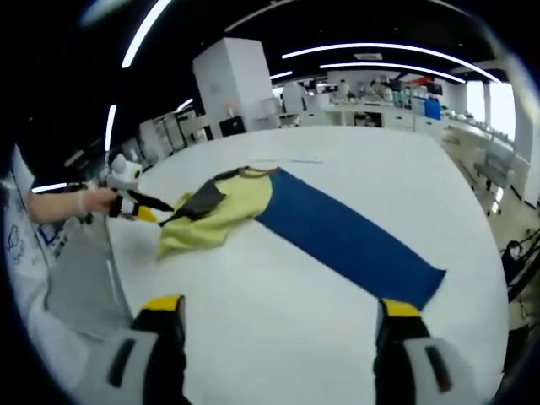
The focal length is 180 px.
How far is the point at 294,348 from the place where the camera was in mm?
144

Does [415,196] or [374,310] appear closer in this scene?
[374,310]

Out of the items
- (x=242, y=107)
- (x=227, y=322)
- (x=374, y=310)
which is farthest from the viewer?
(x=242, y=107)

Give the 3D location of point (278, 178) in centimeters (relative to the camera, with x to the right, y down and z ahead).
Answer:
(-0.1, -10.0, 45.7)

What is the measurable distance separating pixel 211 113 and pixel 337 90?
4.630 m

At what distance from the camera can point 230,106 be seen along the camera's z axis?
2608mm

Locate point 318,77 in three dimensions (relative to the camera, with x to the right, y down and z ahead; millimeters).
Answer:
(1498, -5240, 4992)

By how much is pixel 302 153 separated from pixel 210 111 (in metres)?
3.236

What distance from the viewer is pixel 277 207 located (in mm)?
351

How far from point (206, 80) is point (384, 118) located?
3130mm

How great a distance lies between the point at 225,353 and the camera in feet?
0.480

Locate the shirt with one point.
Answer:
[228, 207]

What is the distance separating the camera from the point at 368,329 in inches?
5.49

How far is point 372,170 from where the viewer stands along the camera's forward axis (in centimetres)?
40.5

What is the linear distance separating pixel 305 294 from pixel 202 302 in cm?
14.0

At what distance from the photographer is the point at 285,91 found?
2162 millimetres

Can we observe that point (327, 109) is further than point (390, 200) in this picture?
Yes

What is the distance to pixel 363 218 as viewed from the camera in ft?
0.893
